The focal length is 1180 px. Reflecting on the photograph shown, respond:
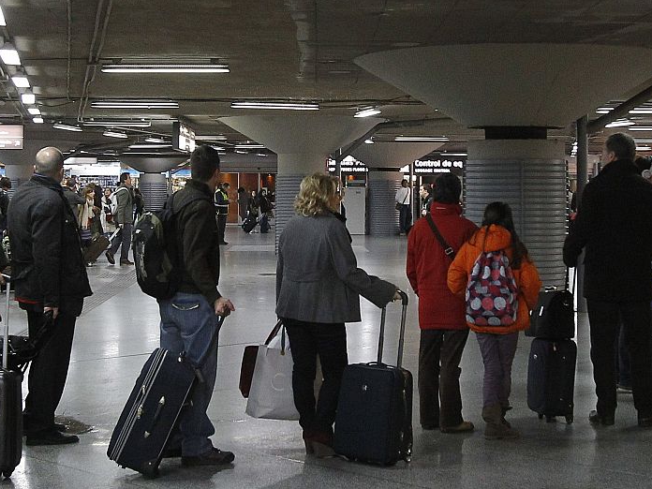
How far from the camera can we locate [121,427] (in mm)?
5250

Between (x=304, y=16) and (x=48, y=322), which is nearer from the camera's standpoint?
(x=48, y=322)

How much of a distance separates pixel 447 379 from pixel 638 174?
62.4 inches

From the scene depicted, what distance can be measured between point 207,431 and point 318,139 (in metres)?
20.3

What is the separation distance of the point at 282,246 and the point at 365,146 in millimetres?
33609

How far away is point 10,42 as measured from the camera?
1260cm

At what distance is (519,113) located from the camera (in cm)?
1344

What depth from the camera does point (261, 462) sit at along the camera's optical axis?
561cm

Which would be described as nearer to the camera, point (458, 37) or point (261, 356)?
point (261, 356)

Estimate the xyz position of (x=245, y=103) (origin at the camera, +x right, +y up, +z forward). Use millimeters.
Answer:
(-1460, 2562, 21478)

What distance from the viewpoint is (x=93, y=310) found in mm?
13328

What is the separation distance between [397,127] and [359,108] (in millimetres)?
4768

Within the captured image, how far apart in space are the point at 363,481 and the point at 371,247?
25158 millimetres

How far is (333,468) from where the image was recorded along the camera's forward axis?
550 centimetres

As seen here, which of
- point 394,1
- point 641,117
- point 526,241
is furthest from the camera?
point 641,117

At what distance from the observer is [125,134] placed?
33859mm

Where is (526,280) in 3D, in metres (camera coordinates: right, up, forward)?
(1.03, -0.19, 6.14)

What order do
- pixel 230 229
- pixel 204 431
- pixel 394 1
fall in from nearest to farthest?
pixel 204 431 → pixel 394 1 → pixel 230 229

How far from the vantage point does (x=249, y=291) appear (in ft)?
52.7

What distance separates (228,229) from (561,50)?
33373 millimetres

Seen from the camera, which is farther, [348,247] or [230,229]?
[230,229]

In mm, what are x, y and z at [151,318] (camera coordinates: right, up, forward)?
(-1866, -785, 12541)

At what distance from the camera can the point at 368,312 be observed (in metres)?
13.2
